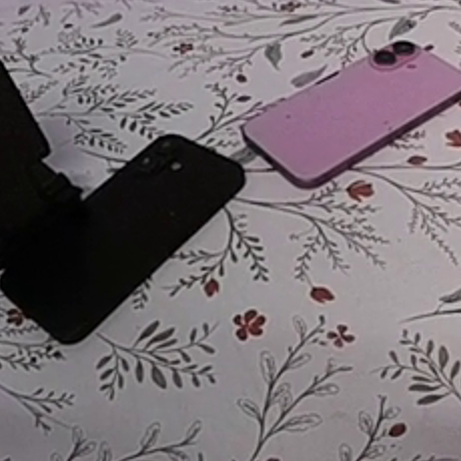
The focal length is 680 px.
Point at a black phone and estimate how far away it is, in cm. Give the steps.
Location: (87, 263)
Opposite edges: (28, 316), (207, 149)
Size in pixels = sqrt((207 - 28)^2 + (316 - 149)^2) = 245 px
True size ≈ 14.5 cm
Distance = focal length * true size / size in pixels = 680 * 14.5 / 245 = 40.2 cm
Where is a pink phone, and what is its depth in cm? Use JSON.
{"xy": [359, 109], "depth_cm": 41.2}
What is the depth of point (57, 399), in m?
0.325
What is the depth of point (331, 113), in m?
0.413
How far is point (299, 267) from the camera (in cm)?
35.1
